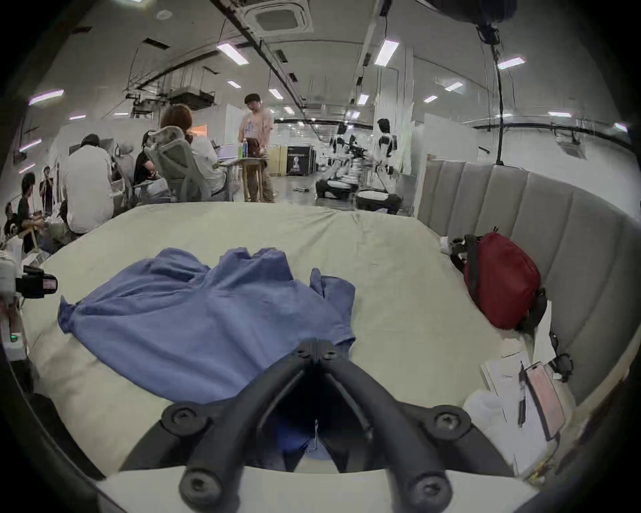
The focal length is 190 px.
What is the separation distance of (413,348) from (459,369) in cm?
8.8

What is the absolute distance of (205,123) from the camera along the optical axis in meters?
4.665

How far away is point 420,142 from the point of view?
8.146ft

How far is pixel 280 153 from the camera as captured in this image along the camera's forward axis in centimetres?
601.1

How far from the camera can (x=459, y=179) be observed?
1.939ft

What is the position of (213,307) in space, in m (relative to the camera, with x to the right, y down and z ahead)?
(-0.172, 0.081, 0.266)

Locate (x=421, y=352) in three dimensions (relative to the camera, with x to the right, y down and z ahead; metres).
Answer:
(0.158, 0.149, 0.246)

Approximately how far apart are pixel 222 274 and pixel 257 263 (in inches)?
2.77

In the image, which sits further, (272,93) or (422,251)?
(272,93)

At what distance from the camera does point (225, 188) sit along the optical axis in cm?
137.9

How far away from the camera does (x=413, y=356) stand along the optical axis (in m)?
0.239

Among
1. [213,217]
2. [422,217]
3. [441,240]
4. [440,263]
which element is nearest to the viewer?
[440,263]

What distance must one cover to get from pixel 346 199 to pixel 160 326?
3759 mm

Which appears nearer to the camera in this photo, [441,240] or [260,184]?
[441,240]

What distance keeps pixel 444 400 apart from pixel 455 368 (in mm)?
62

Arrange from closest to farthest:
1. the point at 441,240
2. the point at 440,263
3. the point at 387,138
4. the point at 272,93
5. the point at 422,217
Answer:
the point at 440,263, the point at 441,240, the point at 422,217, the point at 387,138, the point at 272,93

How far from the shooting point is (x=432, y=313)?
1.070 feet

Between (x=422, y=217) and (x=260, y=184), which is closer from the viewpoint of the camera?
(x=422, y=217)

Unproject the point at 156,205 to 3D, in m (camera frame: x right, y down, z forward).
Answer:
(-1.157, -0.363, 0.978)

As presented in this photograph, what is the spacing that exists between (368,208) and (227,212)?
2429 millimetres

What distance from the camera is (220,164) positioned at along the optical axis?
4.005 ft

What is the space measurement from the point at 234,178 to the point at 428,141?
9.004 ft

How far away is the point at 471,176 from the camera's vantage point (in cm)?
51.5
